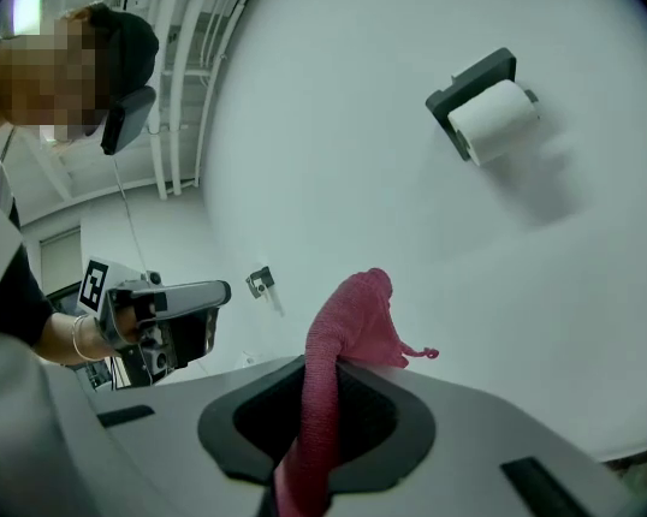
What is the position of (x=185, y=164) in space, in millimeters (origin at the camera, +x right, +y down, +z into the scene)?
(-1697, -1185, 1798)

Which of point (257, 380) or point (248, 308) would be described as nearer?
point (257, 380)

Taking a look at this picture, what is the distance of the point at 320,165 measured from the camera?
20.79 inches

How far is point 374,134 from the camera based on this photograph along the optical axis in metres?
0.38

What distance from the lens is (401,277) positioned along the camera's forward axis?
16.99 inches

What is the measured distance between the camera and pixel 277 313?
109.8 cm

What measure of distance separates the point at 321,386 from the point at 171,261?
7.408ft

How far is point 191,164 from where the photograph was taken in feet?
6.05

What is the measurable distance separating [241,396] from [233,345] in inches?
80.67

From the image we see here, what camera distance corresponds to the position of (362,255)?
19.87 inches

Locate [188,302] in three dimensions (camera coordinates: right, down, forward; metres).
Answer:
(-0.139, 0.045, 0.159)

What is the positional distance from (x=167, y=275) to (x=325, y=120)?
2.06m

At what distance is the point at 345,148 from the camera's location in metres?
0.45

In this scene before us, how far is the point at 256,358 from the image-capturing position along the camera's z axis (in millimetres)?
1226

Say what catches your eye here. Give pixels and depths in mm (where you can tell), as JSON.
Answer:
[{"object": "cloth", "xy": [350, 319], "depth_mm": 108}, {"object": "toilet roll holder", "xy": [486, 73]}]

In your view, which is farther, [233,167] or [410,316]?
[233,167]

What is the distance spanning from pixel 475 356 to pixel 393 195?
422 mm

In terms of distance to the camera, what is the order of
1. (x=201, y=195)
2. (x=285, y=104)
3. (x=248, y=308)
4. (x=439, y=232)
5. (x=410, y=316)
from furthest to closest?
1. (x=201, y=195)
2. (x=248, y=308)
3. (x=285, y=104)
4. (x=410, y=316)
5. (x=439, y=232)
